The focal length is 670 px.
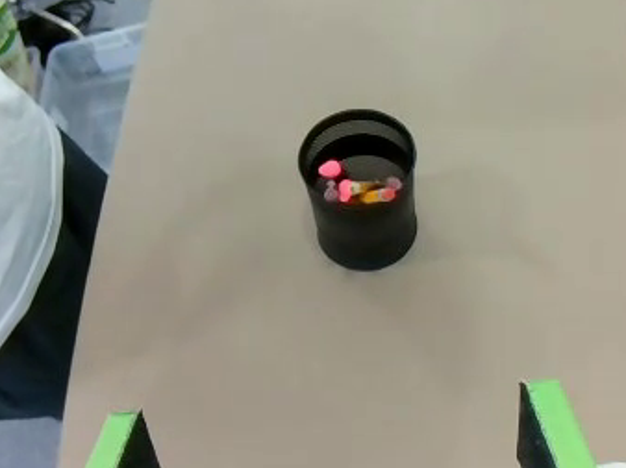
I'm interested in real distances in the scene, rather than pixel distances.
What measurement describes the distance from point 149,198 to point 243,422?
0.225 meters

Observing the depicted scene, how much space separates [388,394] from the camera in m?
0.478

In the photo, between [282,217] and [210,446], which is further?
[282,217]

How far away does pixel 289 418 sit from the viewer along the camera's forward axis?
48.0 centimetres

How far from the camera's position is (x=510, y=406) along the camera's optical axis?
45.9 centimetres

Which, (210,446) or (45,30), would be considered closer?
(210,446)

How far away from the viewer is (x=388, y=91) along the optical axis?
613mm

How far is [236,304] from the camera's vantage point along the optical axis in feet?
1.744

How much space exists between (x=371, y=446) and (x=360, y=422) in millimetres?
20

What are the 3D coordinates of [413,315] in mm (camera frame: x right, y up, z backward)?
(77, -62, -505)

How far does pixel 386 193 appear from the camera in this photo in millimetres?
437

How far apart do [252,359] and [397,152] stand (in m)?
0.191

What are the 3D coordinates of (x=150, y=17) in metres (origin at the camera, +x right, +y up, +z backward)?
(-0.183, 0.243, -0.715)

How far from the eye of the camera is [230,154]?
60.4cm

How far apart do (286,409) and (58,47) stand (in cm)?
175.3

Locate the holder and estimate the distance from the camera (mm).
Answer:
[360, 219], 463 mm

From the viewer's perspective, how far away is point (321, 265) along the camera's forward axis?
538 millimetres

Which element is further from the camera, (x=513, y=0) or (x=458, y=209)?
(x=513, y=0)
